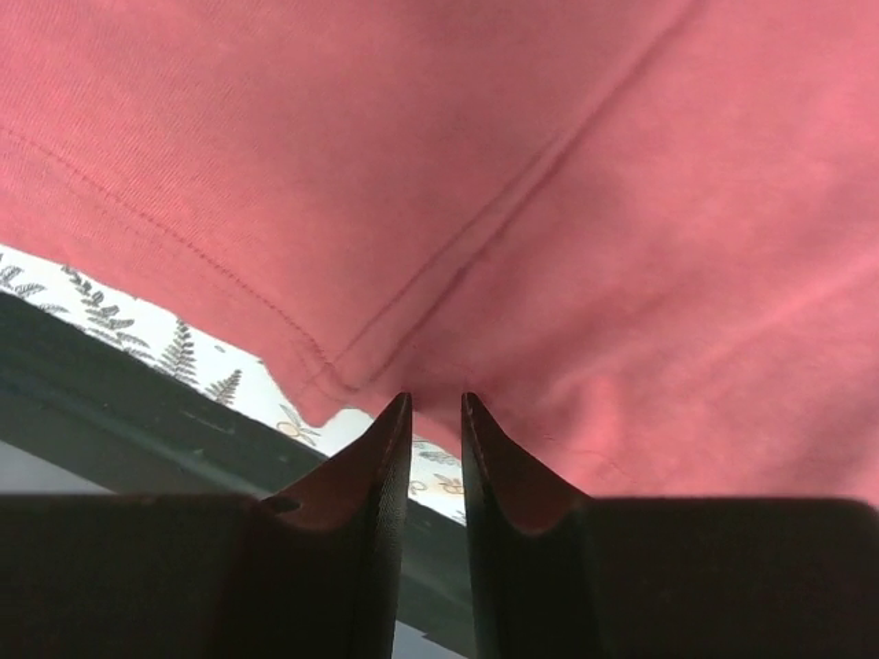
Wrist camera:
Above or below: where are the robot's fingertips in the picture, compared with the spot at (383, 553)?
above
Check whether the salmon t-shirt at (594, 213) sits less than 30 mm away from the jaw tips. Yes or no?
no
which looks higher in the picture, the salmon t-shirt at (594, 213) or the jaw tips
the salmon t-shirt at (594, 213)
